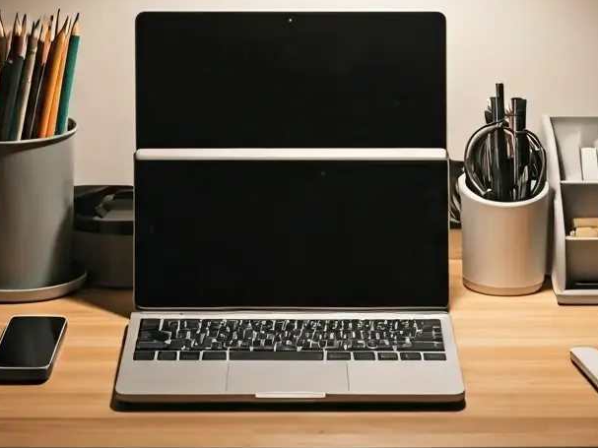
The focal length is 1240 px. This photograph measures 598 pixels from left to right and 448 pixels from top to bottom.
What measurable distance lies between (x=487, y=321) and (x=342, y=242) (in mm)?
185

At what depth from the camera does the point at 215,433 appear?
3.76ft

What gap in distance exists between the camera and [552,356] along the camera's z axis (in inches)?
51.5

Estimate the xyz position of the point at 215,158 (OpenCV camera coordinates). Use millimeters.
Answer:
(-95, -75, 1395)

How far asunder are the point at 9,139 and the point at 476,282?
57 cm

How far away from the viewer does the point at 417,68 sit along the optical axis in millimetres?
1425

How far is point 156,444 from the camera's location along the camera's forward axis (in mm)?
1123

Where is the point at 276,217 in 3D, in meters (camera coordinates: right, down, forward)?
(-0.03, -0.01, 1.41)

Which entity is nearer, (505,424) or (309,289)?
(505,424)

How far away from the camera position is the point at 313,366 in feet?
4.12

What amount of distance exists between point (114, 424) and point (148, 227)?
30 cm

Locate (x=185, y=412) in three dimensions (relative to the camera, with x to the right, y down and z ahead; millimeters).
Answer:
(-108, 179, 1193)

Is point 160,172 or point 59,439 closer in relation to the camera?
point 59,439

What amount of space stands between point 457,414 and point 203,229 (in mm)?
383

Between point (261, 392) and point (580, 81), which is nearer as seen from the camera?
point (261, 392)

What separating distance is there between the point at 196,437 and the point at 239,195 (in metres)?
0.35

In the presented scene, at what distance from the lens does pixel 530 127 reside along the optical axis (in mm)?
1599

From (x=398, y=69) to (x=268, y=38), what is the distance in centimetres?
15

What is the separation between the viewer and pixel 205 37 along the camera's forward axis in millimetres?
1421

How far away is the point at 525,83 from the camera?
1.61 metres

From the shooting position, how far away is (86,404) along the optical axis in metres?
1.20
